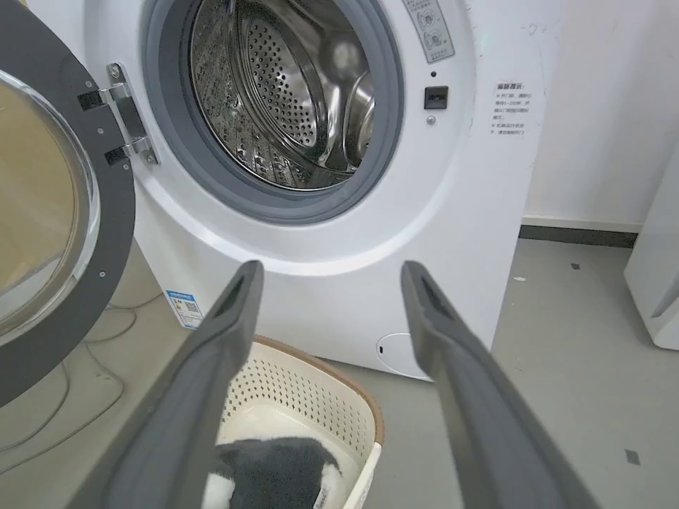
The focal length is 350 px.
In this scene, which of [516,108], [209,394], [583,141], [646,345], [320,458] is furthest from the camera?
[583,141]

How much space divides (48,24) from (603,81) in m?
0.923

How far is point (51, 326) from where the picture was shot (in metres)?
0.433

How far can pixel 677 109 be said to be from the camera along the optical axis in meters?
0.661

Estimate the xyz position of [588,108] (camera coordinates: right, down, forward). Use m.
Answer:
(0.506, -0.297, 0.708)

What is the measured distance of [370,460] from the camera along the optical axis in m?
0.374

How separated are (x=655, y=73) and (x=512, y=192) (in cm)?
57.1

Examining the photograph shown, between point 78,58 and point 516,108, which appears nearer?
point 516,108

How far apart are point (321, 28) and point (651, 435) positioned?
88.3 cm

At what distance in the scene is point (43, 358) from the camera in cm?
42.9

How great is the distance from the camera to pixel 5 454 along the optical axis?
1.889ft

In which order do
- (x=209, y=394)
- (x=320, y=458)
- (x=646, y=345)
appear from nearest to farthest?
(x=209, y=394), (x=320, y=458), (x=646, y=345)

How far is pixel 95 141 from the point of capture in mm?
431

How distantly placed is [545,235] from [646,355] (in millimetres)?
359

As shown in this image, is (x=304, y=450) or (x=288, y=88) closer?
(x=304, y=450)

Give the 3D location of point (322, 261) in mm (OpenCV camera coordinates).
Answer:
(-26, 9, 515)

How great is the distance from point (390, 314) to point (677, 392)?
49.2 cm

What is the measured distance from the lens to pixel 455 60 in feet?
1.050

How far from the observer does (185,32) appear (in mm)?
428

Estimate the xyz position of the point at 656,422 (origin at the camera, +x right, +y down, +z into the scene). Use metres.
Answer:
(0.482, 0.256, 0.528)

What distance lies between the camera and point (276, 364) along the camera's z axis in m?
0.552

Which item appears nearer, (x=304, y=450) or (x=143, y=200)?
(x=304, y=450)

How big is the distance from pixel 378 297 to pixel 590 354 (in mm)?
433
